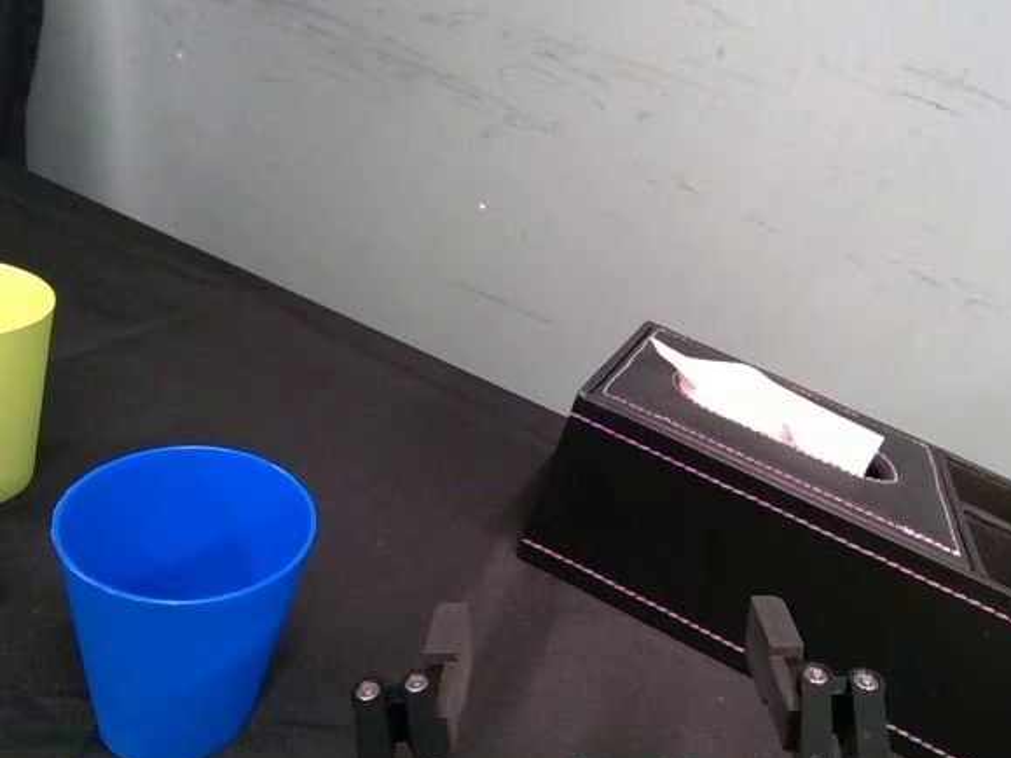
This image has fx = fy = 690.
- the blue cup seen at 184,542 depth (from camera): 22.0 centimeters
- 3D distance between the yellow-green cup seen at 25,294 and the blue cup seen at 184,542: 12.7 centimeters
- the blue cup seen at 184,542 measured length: 9.1 centimeters
